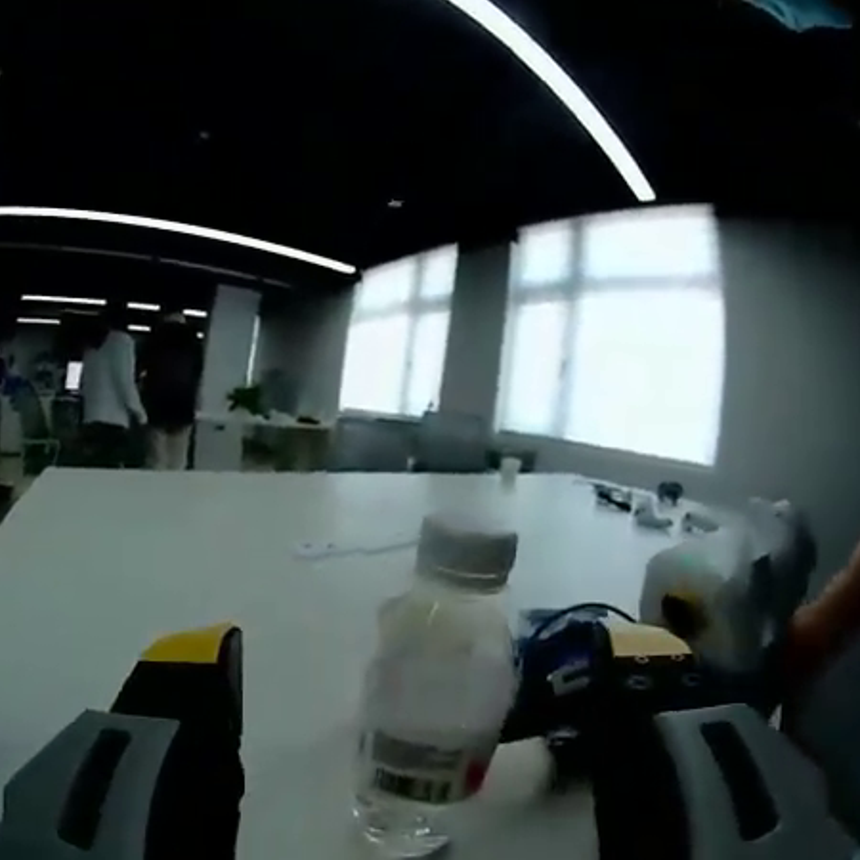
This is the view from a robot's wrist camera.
| longest side of the white cap at 467,553 (centimeters) | 3.0 |
| required jaw opening for the white cap at 467,553 (centimeters) | 2.1 |
| point-to-point distance the white cap at 467,553–the bottle at 442,671 (centimeters) | 4.0 |
| the bottle at 442,671 distance from lens (centimeters) | 11.7 |
